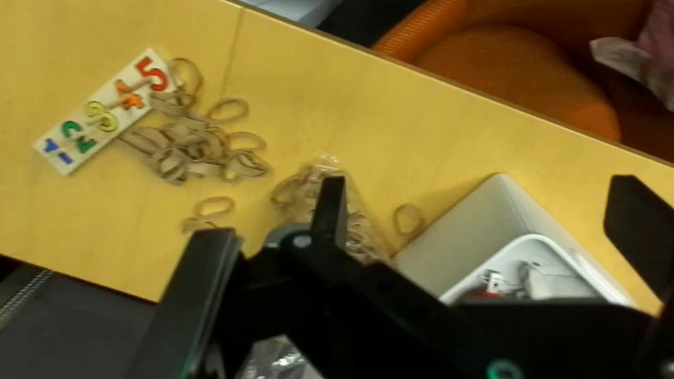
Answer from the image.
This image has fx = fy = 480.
### How wide is the numbered peg board from the gripper's point of view? A rough figure will do. Answer in a sentence.
The breadth of the numbered peg board is about 54 mm.

### How far is the numbered peg board from where the picture was taken? A rough figure will do. Answer in a sentence.
The picture puts the numbered peg board at a depth of 573 mm.

